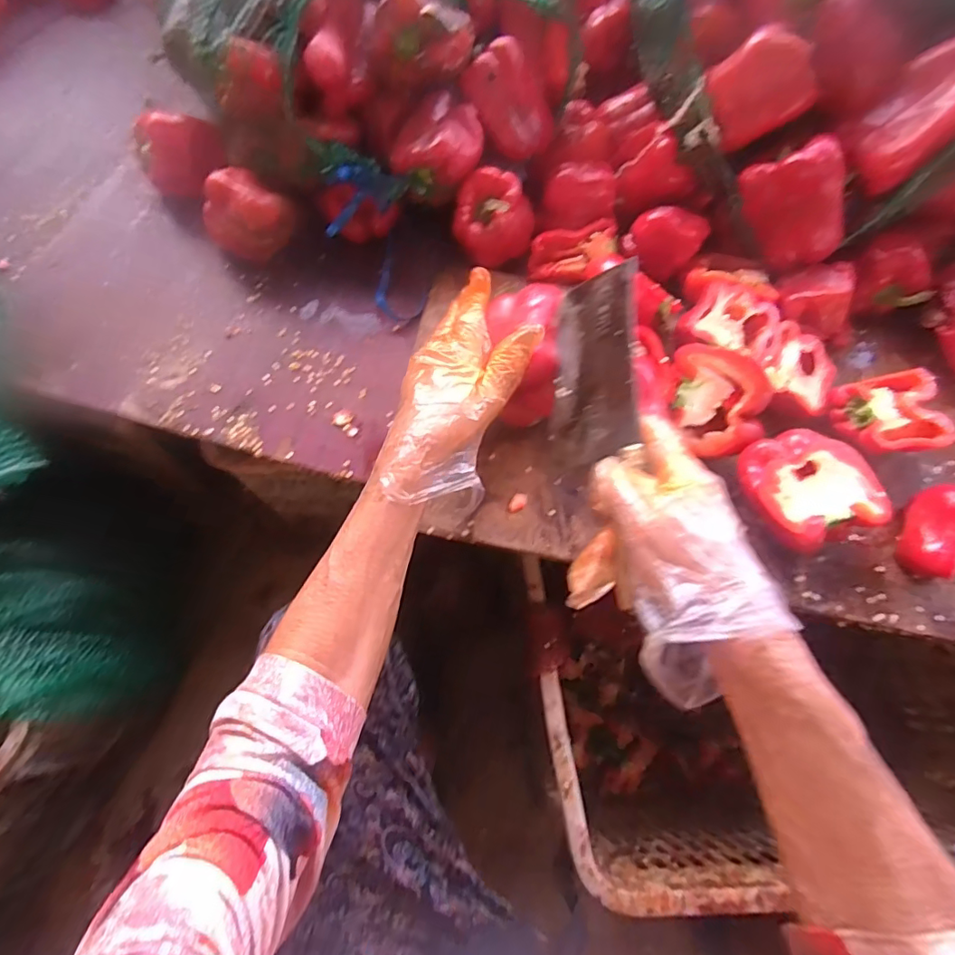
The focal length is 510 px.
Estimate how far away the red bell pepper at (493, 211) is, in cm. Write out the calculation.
Edges: (493, 166), (493, 269)
True size ≈ 10.7 cm
Apparent size = 269 - 166 = 103 px
Distance = focal length · true size / apparent size = 510 · 10.7 / 103 = 53.0 cm
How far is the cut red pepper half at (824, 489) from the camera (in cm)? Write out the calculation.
Edges: (753, 508), (869, 465)
True size ≈ 10.2 cm
Apparent size = √((869 - 753)² + (508 - 465)²) = 124 px
Distance = focal length · true size / apparent size = 510 · 10.2 / 124 = 42.0 cm
